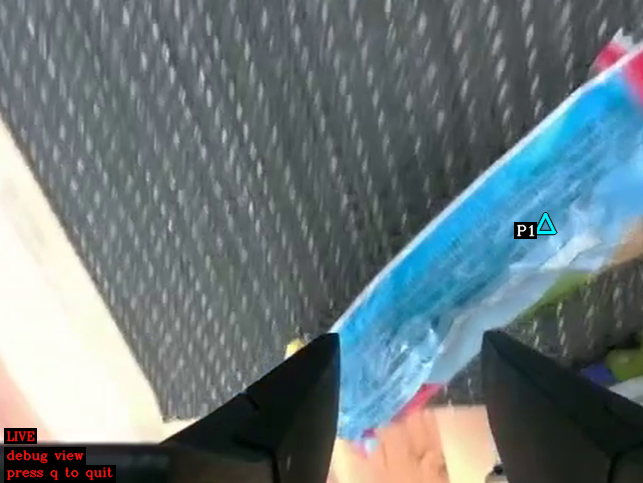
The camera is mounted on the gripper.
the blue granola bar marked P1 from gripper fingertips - 0.043 m
